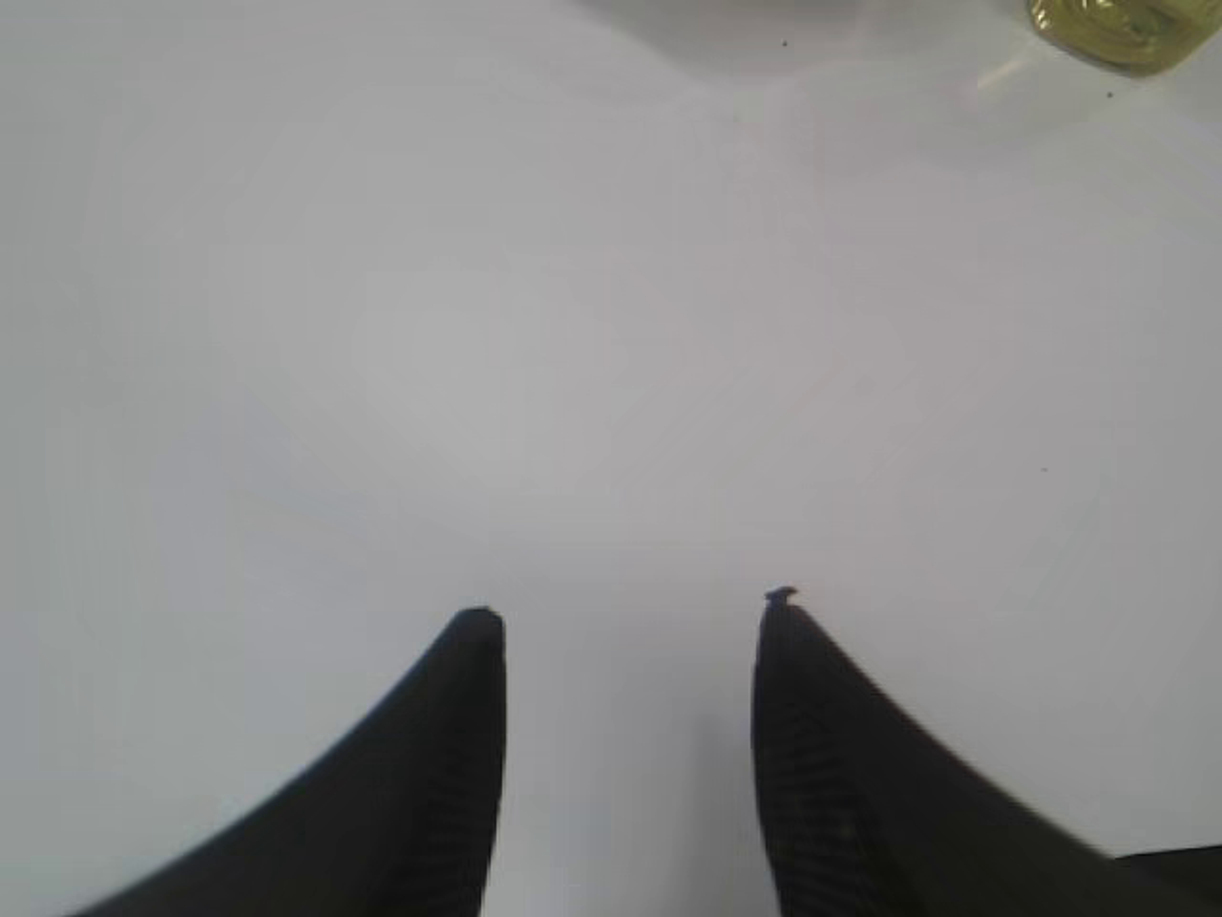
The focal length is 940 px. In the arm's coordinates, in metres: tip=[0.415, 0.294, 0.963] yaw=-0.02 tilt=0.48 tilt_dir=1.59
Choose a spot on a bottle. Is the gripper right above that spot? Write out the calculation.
Bottle: at (1138, 37)
Where the gripper would land: (632, 588)
Gap right in the image ≈ 0.169 m
Gap up in the image ≈ 0.187 m
Image right, in the arm's axes = (cos(yaw), sin(yaw)) = (cos(-0.02), sin(-0.02)) = (1.000, -0.020)
Image up, in the arm's axes = (-sin(yaw), cos(yaw)) = (0.020, 1.000)
Move = gap right × image right + gap up × image up = 0.169 × (1.000, -0.020) + 0.187 × (0.020, 1.000) = (0.173, 0.184) m
New position = tip + move = (0.415, 0.294) + (0.173, 0.184) = (0.588, 0.478) m
Distance to move = √(0.173² + 0.184²) = 0.253 m
Lined up (within 0.02 m)? 0.253 ≥ 0.02, so no
